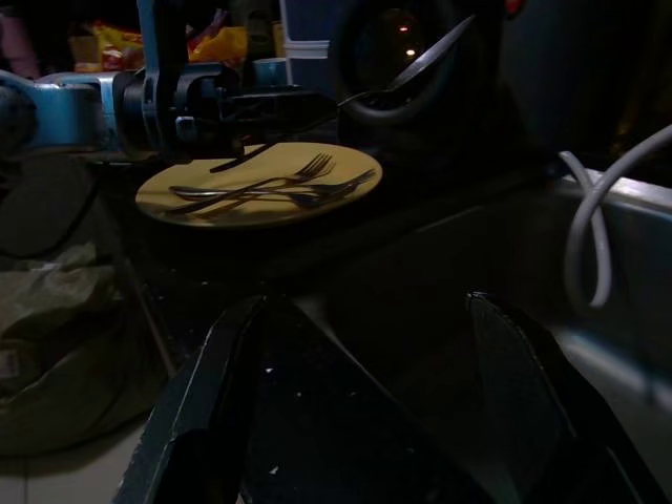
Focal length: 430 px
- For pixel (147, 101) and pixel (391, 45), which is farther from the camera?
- Pixel (391, 45).
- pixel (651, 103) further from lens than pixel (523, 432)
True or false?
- True.
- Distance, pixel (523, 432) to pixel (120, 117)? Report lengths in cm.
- Roughly 29.7cm.
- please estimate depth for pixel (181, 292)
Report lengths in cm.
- Roughly 26.4cm.
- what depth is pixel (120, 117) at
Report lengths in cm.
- Roughly 28.3cm.
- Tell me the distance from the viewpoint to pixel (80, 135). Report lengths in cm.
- Roughly 28.1cm.
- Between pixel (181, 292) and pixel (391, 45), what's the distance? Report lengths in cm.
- Roughly 32.4cm.
